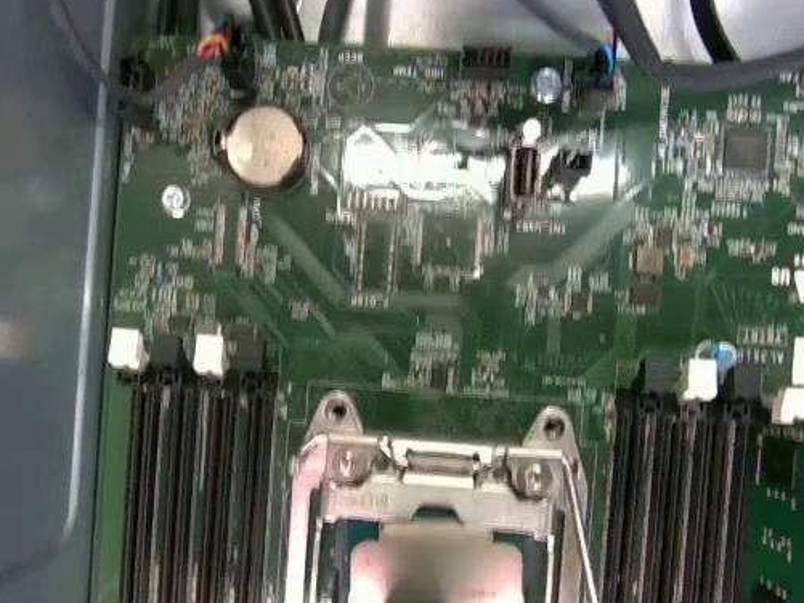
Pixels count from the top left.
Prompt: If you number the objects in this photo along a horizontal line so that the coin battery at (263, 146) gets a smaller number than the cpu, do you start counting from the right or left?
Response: left

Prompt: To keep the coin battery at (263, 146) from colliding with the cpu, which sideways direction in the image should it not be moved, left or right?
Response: right

